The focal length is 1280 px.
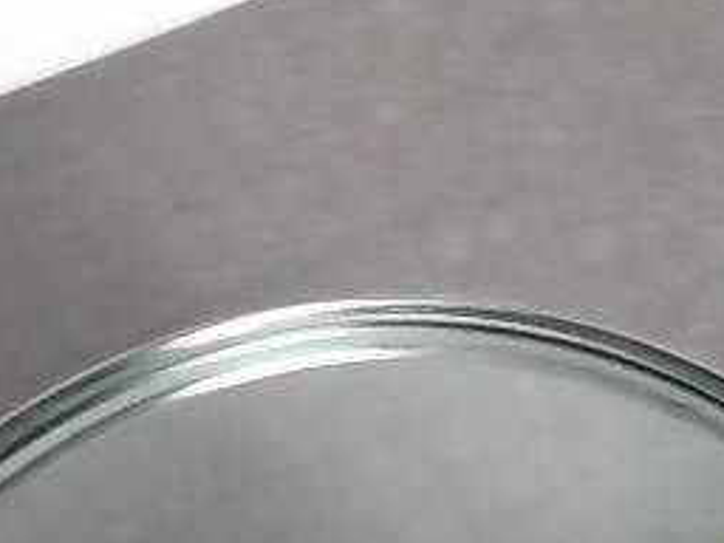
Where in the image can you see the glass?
[346,485]

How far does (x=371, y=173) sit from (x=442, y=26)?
9.3cm

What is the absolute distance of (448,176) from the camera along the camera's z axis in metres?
0.53

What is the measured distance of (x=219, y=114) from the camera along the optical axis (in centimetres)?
55.3

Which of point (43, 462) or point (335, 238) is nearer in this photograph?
point (43, 462)

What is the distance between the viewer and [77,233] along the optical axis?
513 mm

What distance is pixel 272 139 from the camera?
545mm

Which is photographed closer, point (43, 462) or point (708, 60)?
point (43, 462)

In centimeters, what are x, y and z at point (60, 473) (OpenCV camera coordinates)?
(-3.7, 2.5, 16.0)

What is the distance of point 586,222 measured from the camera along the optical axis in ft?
1.68

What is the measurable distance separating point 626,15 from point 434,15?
0.284 ft

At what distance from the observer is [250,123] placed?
1.807ft

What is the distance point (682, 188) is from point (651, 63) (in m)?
0.07

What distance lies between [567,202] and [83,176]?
0.20 metres

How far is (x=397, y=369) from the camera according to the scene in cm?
17.1

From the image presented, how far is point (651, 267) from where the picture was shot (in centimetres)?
49.8

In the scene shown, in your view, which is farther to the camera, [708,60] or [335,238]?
[708,60]

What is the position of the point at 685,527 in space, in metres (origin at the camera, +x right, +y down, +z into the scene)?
(0.097, 0.077, 0.377)
